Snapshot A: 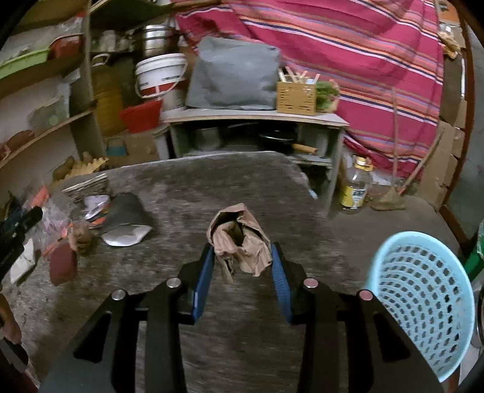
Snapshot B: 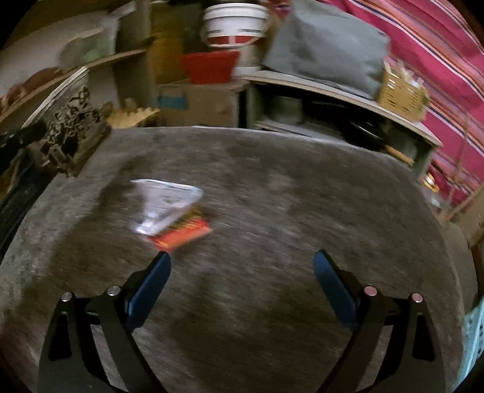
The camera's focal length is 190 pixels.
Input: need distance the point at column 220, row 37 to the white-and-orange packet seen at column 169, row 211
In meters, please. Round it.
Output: 0.84 meters
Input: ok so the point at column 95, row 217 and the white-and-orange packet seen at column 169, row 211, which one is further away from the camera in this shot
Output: the point at column 95, row 217
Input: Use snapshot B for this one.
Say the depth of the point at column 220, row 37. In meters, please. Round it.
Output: 0.60 meters
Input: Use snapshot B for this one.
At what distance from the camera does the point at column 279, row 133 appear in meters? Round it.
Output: 0.31 meters
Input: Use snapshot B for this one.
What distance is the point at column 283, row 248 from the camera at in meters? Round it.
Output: 0.17 meters
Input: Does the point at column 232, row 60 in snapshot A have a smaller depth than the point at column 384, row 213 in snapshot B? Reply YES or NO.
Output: NO
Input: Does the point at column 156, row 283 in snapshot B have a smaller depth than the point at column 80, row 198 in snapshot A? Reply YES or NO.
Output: YES
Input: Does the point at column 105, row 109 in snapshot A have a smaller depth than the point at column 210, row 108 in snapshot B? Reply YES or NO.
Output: NO
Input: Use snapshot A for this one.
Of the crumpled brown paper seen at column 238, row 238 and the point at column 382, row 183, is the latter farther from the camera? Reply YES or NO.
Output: YES
